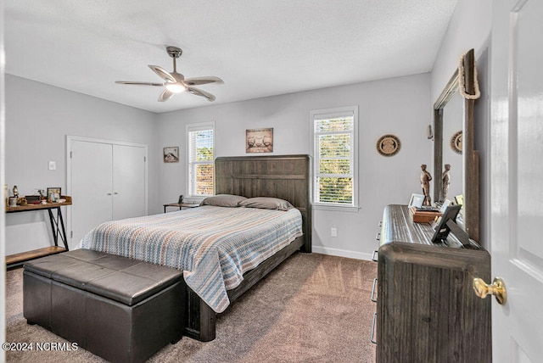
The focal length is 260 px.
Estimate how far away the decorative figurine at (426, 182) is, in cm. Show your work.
Endpoints: (426, 164), (426, 205)
Physical size ≈ 36.3 cm
Size in pixels = 205 - 164 = 41 px
Distance from the camera = focal length × physical size / size in pixels = 260 × 36.3 / 41 = 230.2 cm
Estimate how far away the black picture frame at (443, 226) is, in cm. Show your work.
Endpoints: (456, 204), (434, 243)
Physical size ≈ 22.2 cm
Size in pixels = √((456 - 434)² + (243 - 204)²) = 45 px
Distance from the camera = focal length × physical size / size in pixels = 260 × 22.2 / 45 = 128.3 cm
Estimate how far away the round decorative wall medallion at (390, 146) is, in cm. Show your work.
Endpoints: (376, 145), (401, 145)
Physical size ≈ 34.6 cm
Size in pixels = 401 - 376 = 25 px
Distance from the camera = focal length × physical size / size in pixels = 260 × 34.6 / 25 = 359.8 cm
